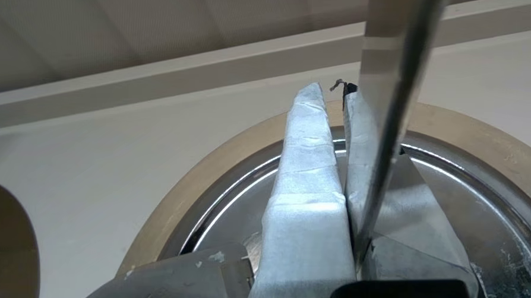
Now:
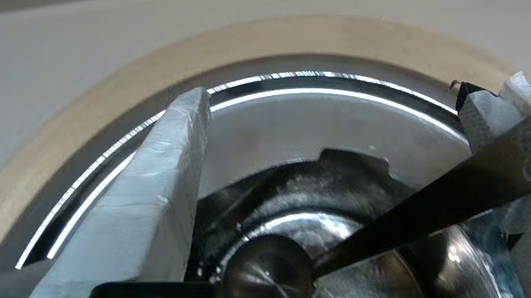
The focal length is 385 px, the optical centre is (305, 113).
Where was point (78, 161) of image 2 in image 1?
[214, 191]
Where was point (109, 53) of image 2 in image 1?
[230, 122]
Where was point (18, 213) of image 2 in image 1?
[180, 220]
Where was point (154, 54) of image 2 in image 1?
[260, 123]
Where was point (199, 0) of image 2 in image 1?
[288, 86]
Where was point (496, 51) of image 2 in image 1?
[501, 123]
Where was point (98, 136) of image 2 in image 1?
[225, 175]
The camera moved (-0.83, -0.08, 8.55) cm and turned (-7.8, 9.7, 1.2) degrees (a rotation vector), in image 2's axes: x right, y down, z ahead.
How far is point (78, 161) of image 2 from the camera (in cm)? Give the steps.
In image 1: (214, 191)
Lens distortion: small
Without the rotation = (214, 191) rotated by (7.8, -9.7, -1.2) degrees = (145, 143)
Shift in x = 145 - 78 = 67 px
Pixels from centre = 145 - 305 = -160 px
Depth = (focal length × move right - pixels from centre × move ahead) / shift = (385 × (-0.83) - (-160) × 8.55) / 67 = (-319.55 - (-1368)) / 67 = 1048.45 / 67 = 15.6 cm
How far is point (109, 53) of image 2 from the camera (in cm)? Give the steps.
In image 1: (230, 122)
Lens distortion: small
Without the rotation = (230, 122) rotated by (7.8, -9.7, -1.2) degrees = (158, 71)
Shift in x = 158 - 109 = 49 px
Pixels from centre = 158 - 305 = -147 px
Depth = (focal length × move right - pixels from centre × move ahead) / shift = (385 × (-0.83) - (-147) × 8.55) / 49 = (-319.55 - (-1256.85)) / 49 = 937.3 / 49 = 19.1 cm
